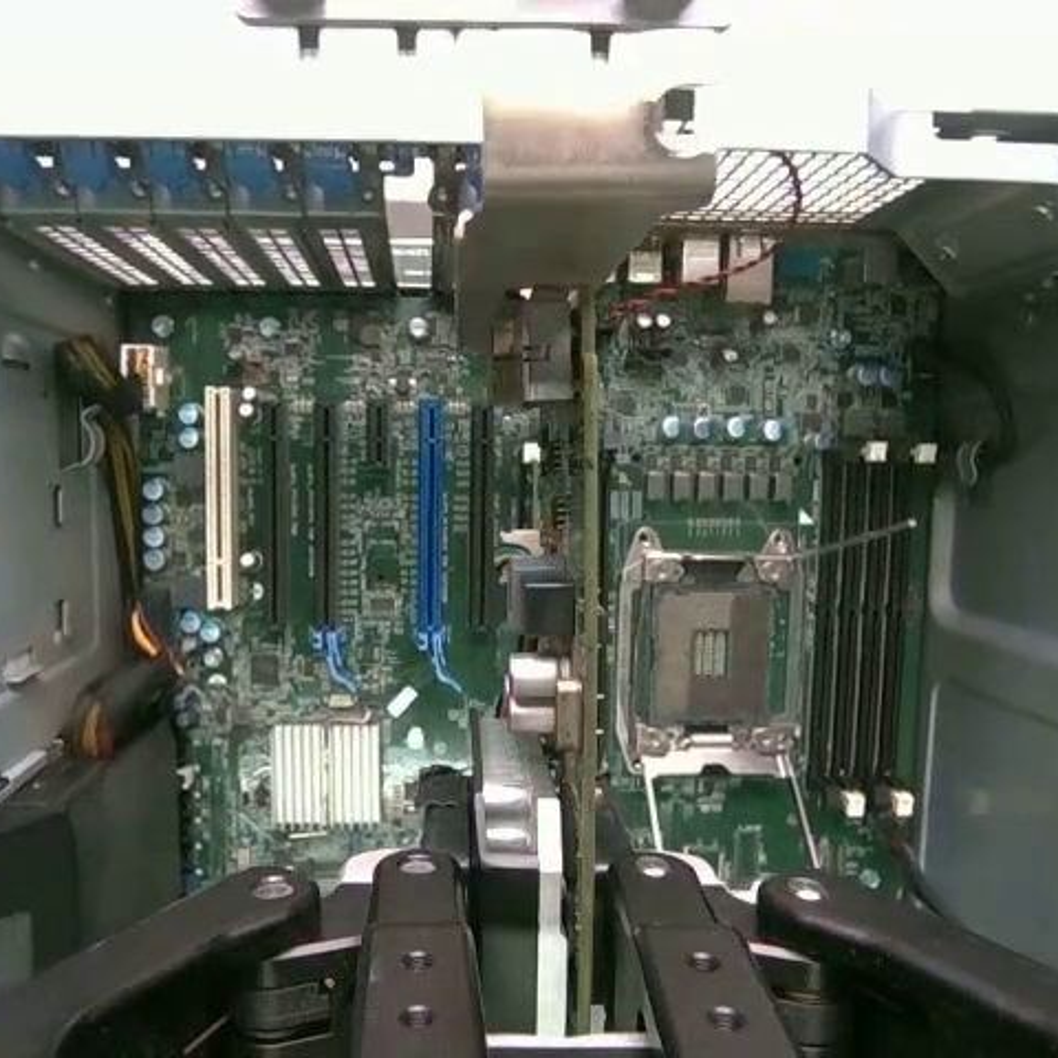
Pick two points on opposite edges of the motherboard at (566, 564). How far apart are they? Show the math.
Actual span ≈ 31.6 cm
Endpoints: (145, 566), (923, 564)
Span in the image = √((923 − 145)² + (566 − 564)²) = 778 px
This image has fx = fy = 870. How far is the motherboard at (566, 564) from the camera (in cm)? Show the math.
Depth = focal length × actual span / span in the image = 870 × 31.6 / 778 = 35.3 cm
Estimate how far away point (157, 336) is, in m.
0.340
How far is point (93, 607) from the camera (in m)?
0.320
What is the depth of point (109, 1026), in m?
0.079
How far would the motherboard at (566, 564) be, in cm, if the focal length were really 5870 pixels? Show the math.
Depth = focal length × actual span / span in the image = 5870 × 31.6 / 778 = 238.4 cm
